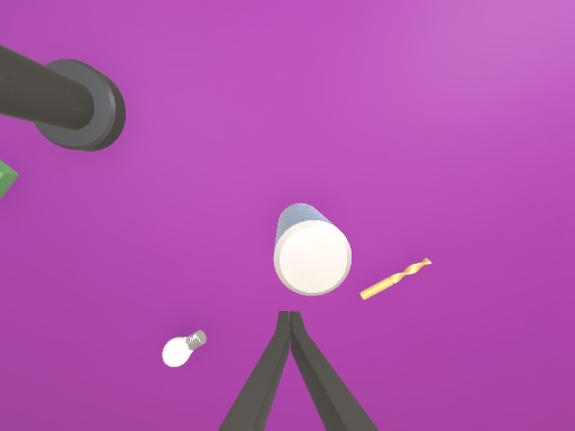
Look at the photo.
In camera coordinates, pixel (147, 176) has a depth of 28.8 cm.
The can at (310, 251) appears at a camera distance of 16.5 cm.
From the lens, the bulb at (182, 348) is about 29.0 cm away.
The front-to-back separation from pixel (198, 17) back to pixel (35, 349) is 4.9 cm.
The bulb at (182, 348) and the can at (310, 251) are 22.7 cm apart.
